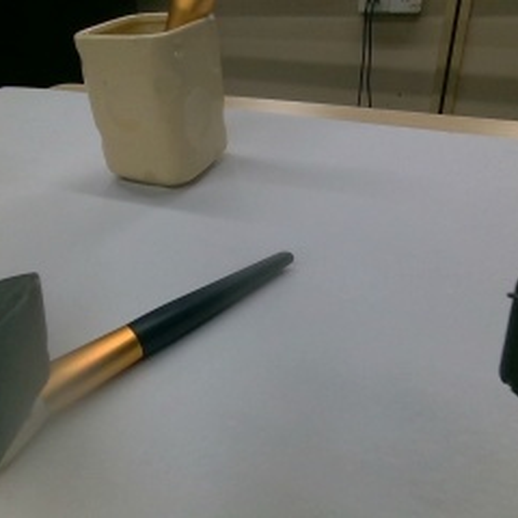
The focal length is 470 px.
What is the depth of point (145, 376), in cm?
21.0
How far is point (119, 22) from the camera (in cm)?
35.5
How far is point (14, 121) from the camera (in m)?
0.531
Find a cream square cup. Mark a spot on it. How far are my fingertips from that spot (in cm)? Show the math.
Where the fingertips would meet: pixel (267, 285), depth ≈ 11.2 cm
Cream square cup: pixel (156, 98), depth ≈ 31.1 cm
Forward = object depth - fingertip depth = 31.1 - 11.2 = 19.9 cm
Right of the fingertips ≈ -5.8 cm
Down from the fingertips ≈ -11.2 cm
Total distance = √(forward² + right² + down²) = √(19.9² + (-5.8)² + (-11.2)²) = 23.6 cm
